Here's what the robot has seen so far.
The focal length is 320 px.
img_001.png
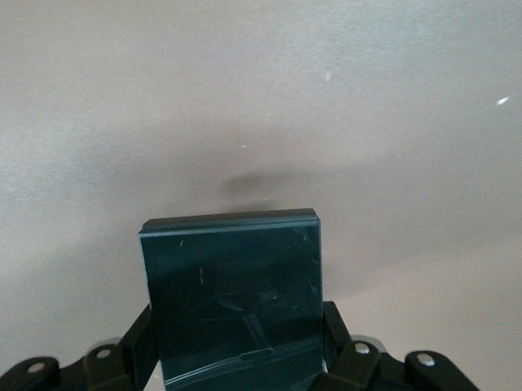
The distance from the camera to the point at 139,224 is 18.3 cm.
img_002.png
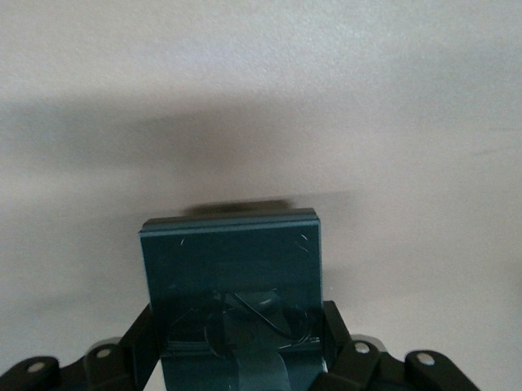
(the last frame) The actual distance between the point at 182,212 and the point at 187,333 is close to 5.3 cm.
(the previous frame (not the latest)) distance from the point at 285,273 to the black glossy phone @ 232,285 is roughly 2.2 cm
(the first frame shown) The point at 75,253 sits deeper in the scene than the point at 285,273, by 5.9 cm.
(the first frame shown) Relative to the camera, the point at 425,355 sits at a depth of 10.1 cm.
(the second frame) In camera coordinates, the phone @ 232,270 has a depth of 12.5 cm.
